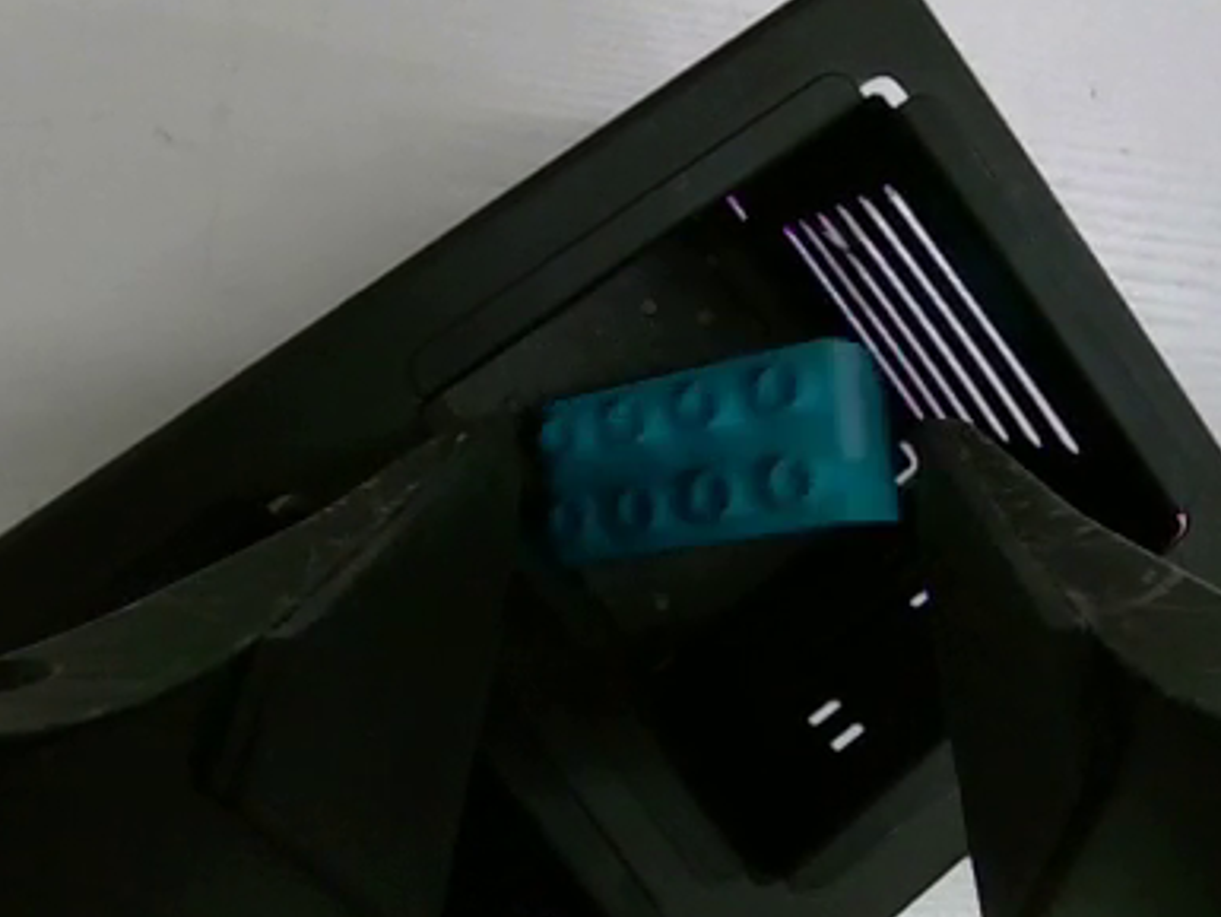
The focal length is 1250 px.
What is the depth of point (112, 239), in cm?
26.3
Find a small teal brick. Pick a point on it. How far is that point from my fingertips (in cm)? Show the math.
Where the fingertips would meet: pixel (705, 445), depth ≈ 14.9 cm
Small teal brick: pixel (769, 442), depth ≈ 14.3 cm
Forward = object depth - fingertip depth = 14.3 - 14.9 = -0.6 cm
Right of the fingertips ≈ 0.8 cm
Down from the fingertips ≈ -0.1 cm
Distance = √(forward² + right² + down²) = √((-0.6)² + 0.8² + (-0.1)²) = 1.0 cm
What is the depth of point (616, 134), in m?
0.156
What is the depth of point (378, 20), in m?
0.276
